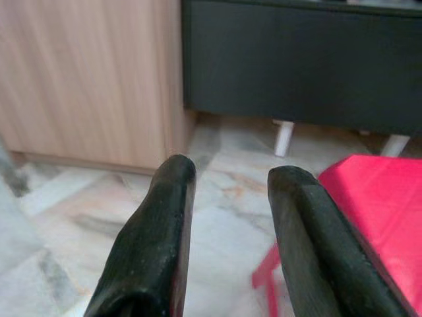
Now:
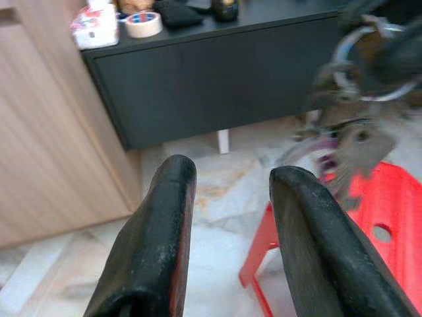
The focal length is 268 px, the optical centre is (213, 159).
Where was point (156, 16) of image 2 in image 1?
out of view
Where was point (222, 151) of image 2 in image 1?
[277, 152]
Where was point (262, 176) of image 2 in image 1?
hidden
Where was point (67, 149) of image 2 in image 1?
[134, 70]
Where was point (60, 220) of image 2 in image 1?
[100, 149]
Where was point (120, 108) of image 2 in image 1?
[195, 61]
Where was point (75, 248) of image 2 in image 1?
[103, 185]
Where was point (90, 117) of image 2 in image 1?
[167, 47]
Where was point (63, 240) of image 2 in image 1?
[96, 174]
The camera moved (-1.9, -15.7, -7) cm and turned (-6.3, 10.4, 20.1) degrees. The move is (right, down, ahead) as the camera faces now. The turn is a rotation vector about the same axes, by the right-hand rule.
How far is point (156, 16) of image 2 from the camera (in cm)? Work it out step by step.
In image 1: out of view, so can't triangulate
Estimated depth ~ 69.5 cm
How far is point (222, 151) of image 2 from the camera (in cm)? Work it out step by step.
In image 1: (277, 152)
Lens distortion: small
Without the rotation = (277, 152) rotated by (6.3, -10.4, -20.1) degrees = (217, 110)
Disparity in y = 110 - 151 = -41 px
Pixels from centre = 110 - 159 = -49 px
Depth = (focal length * move down - pixels from centre * move ahead) / disparity = (268 * (-15.7) - (-49) * (-7)) / (-41) = (-4207.6 - 343) / (-41) = -4550.6 / (-41) = 111.0 cm
